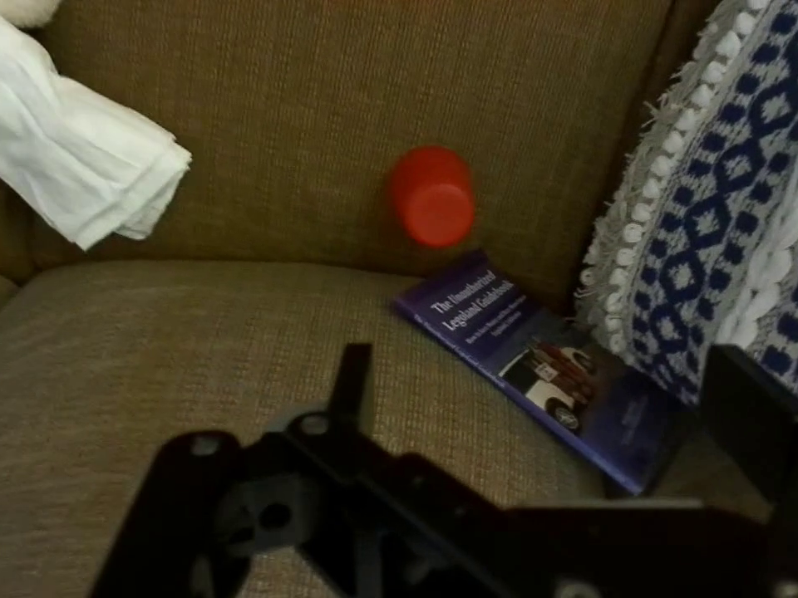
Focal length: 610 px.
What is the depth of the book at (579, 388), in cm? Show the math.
Actual span ≈ 23.7 cm
Opposite edges: (434, 276), (668, 458)
Span in pixels = √((668 − 434)² + (458 − 276)²) = 296 px
Depth = focal length × actual span / span in pixels = 610 × 23.7 / 296 = 48.8 cm
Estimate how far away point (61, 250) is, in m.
0.560
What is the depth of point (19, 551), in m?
0.331
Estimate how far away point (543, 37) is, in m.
0.511
